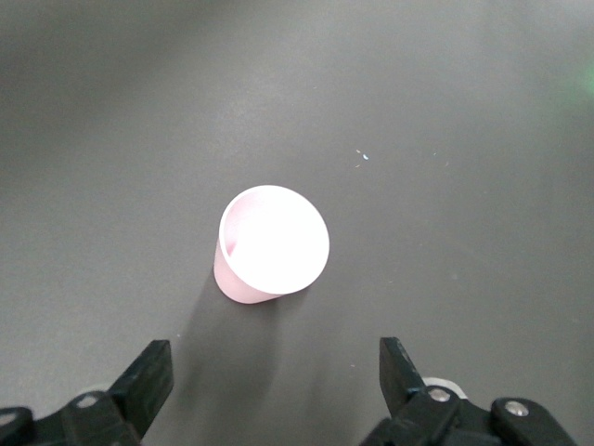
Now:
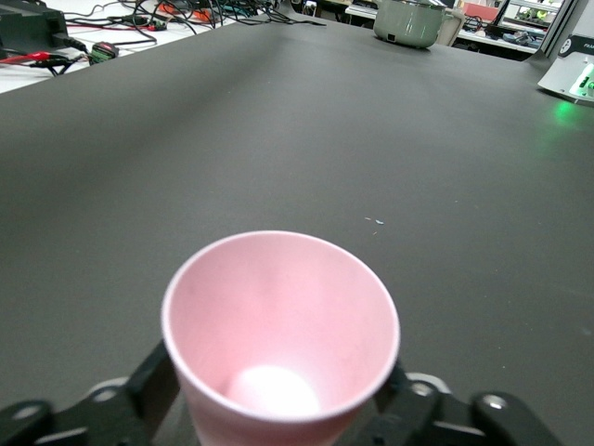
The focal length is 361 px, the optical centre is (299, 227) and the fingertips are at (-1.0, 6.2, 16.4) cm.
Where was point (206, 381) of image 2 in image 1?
[222, 244]
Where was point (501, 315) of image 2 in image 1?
[409, 252]
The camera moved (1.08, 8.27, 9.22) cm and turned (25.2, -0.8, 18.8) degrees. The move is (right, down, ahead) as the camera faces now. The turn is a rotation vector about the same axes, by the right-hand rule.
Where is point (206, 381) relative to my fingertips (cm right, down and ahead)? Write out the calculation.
Same point in image 1: (222, 244)
Lens distortion: small
With the camera's turn undone = (222, 244) rotated by (-25.2, 0.8, -18.8) degrees = (256, 443)
Parallax in y = 443 - 381 = 62 px
Pixels from centre = 443 - 227 = 216 px
Depth = (focal length · move down - pixels from centre · move ahead) / parallax = (361 · 8.27 - 216 · 9.22) / 62 = (2985.47 - 1991.52) / 62 = 993.95 / 62 = 16.0 cm
Right of the camera = (x - centre x) · depth / focal length = (206 - 299) · 16.0 / 361 = -4.1 cm
Down from the camera = (y - centre y) · depth / focal length = (381 - 227) · 16.0 / 361 = 6.8 cm
From the fingertips = (right, down, depth) - fingertips = (-4.1, 6.8, 16.0) - (-1.0, 6.2, 16.4) = (-3.1, 0.6, -0.4) cm
Would the fingertips close on that exact spot? maybe
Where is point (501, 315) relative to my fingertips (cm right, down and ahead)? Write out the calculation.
Same point in image 1: (409, 252)
Lens distortion: small
With the camera's turn undone = (409, 252) rotated by (-25.2, 0.8, -18.8) degrees = (458, 380)
Parallax in y = 380 - 315 = 65 px
Pixels from centre = 380 - 227 = 153 px
Depth = (focal length · move down - pixels from centre · move ahead) / parallax = (361 · 8.27 - 153 · 9.22) / 65 = (2985.47 - 1410.66) / 65 = 1574.81 / 65 = 24.2 cm
Right of the camera = (x - centre x) · depth / focal length = (501 - 299) · 24.2 / 361 = 13.5 cm
Down from the camera = (y - centre y) · depth / focal length = (315 - 227) · 24.2 / 361 = 5.9 cm
From the fingertips = (right, down, depth) - fingertips = (13.5, 5.9, 24.2) - (-1.0, 6.2, 16.4) = (14.5, -0.3, 7.8) cm
Would the fingertips close on that exact spot? no
